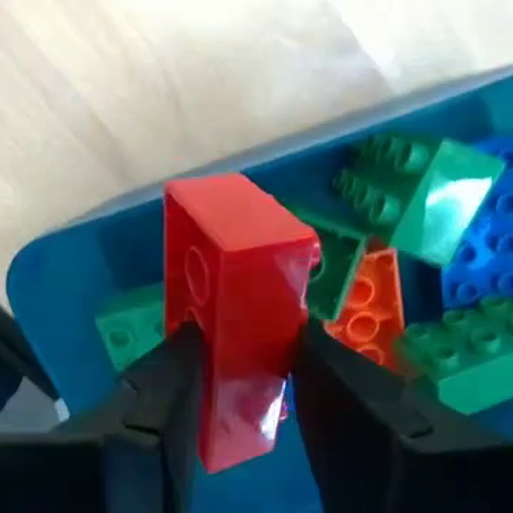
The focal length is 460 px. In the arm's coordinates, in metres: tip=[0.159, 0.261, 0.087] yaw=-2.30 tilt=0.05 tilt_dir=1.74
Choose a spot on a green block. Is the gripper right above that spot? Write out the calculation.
Green block: at (508, 346)
Where the gripper would land: (251, 337)
Gap right in the picture ≈ 0.091 m
Gap up in the picture ≈ -0.028 m
Picture right, in the arm's axes = (cos(yaw), sin(yaw)) = (cos(-2.30), sin(-2.30)) = (-0.666, -0.746)
Picture up, in the arm's axes = (-sin(yaw), cos(yaw)) = (0.746, -0.666)
Move = gap right × picture right + gap up × picture up = 0.091 × (-0.666, -0.746) + (-0.028) × (0.746, -0.666) = (-0.081, -0.049) m
New position = tip + move = (0.159, 0.261) + (-0.081, -0.049) = (0.078, 0.212) m
Distance to move = √((-0.081)² + (-0.049)²) = 0.095 m
Lined up (within 0.02 m)? 0.095 ≥ 0.02, so no
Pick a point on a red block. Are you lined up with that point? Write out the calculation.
Red block: at (241, 250)
Where the gripper would land: (251, 337)
Gap right in the picture ≈ -0.003 m
Gap up in the picture ≈ 0.028 m
Picture right, in the arm's axes = (cos(yaw), sin(yaw)) = (cos(-2.30), sin(-2.30)) = (-0.666, -0.746)
Picture up, in the arm's axes = (-sin(yaw), cos(yaw)) = (0.746, -0.666)
Move = gap right × picture right + gap up × picture up = -0.003 × (-0.666, -0.746) + 0.028 × (0.746, -0.666) = (0.023, -0.016) m
New position = tip + move = (0.159, 0.261) + (0.023, -0.016) = (0.182, 0.245) m
Distance to move = √(0.023² + (-0.016)²) = 0.028 m
Lined up (within 0.02 m)? 0.028 ≥ 0.02, so no
